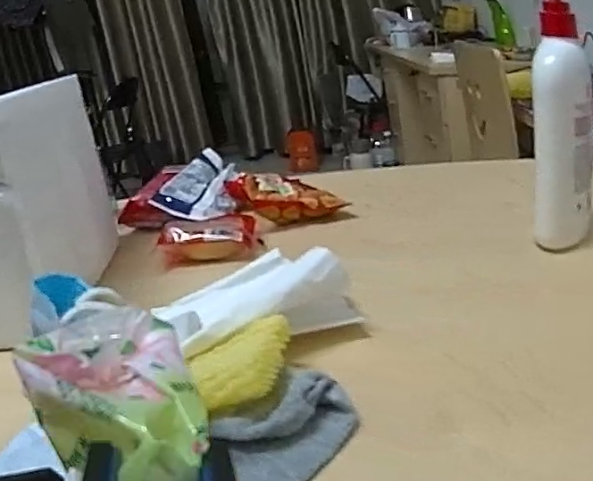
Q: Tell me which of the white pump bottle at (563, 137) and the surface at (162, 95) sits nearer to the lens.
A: the white pump bottle at (563, 137)
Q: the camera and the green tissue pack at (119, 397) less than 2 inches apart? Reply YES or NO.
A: NO
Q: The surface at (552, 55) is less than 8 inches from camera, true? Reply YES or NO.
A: NO
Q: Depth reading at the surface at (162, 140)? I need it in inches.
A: about 147.4 inches
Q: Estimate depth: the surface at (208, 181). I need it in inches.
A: about 20.3 inches
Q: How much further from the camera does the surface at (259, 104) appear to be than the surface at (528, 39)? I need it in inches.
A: about 65.0 inches
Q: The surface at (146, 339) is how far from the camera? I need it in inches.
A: about 5.2 inches
